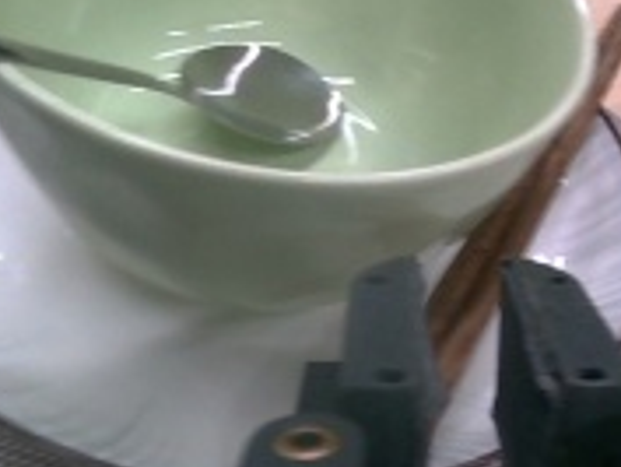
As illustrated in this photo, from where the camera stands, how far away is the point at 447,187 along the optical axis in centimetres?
10.4

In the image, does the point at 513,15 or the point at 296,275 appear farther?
the point at 513,15

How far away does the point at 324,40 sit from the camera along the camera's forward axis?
21.1 cm

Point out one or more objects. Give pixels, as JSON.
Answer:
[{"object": "chopsticks", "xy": [521, 194]}]

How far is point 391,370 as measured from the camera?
0.076 meters

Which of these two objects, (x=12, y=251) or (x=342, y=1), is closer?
(x=12, y=251)

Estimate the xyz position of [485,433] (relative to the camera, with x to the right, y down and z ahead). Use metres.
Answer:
(0.031, 0.035, 0.129)

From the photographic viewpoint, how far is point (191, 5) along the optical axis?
0.199 meters

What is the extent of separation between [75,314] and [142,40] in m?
0.069

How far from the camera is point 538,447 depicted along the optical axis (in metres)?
0.077

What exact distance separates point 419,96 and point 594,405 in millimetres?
139

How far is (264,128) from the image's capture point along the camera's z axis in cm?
18.7

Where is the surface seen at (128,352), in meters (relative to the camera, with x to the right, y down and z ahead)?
(-0.038, 0.025, 0.162)

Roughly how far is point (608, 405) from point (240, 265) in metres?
0.072

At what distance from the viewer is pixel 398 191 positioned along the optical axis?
11.3 cm

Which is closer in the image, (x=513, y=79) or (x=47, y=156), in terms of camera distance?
(x=47, y=156)

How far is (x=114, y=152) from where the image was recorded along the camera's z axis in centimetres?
11.0

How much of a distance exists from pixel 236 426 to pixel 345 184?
0.223ft
